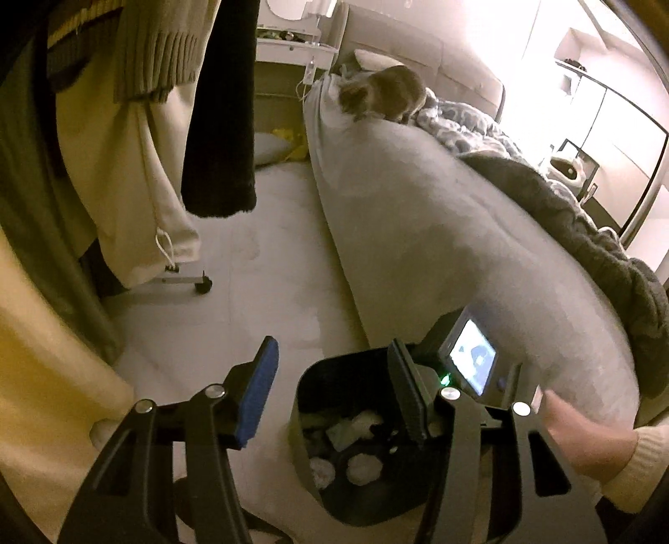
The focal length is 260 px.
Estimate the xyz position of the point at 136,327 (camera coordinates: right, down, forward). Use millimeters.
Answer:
(-500, 126, 504)

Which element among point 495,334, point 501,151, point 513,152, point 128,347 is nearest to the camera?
point 495,334

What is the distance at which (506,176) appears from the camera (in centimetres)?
49.3

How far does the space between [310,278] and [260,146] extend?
0.785 meters

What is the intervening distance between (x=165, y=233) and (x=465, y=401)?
36.0 cm

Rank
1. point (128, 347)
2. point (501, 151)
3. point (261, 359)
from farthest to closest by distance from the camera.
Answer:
point (501, 151)
point (128, 347)
point (261, 359)

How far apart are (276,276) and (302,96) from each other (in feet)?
3.651

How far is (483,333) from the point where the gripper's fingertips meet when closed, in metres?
0.142

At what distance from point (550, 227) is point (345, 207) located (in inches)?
21.49

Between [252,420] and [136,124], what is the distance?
297mm

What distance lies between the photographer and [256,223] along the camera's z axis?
0.863 metres

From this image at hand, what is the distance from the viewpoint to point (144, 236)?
273 millimetres

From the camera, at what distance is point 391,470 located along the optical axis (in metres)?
0.397

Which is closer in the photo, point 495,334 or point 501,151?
point 495,334

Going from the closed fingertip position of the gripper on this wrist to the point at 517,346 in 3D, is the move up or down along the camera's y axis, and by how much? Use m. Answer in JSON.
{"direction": "down", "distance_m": 0.046}

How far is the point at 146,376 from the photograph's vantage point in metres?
0.438

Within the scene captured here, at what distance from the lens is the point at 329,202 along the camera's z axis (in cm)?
81.0

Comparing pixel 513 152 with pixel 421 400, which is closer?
pixel 421 400

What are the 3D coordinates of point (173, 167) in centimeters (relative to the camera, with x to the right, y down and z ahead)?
(-20.8, -14.4, 26.8)

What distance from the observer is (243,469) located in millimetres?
383

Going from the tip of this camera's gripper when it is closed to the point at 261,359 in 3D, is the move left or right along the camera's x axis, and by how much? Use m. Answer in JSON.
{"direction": "left", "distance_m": 0.027}

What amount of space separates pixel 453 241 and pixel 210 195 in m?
0.404

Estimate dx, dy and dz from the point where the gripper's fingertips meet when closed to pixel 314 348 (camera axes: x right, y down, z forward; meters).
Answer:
(-0.044, 0.137, 0.476)

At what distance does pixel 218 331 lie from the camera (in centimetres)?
57.2

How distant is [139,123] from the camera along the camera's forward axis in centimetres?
17.7

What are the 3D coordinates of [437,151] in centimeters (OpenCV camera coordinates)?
(26.9, -32.0, 56.2)

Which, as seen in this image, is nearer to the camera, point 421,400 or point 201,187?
point 421,400
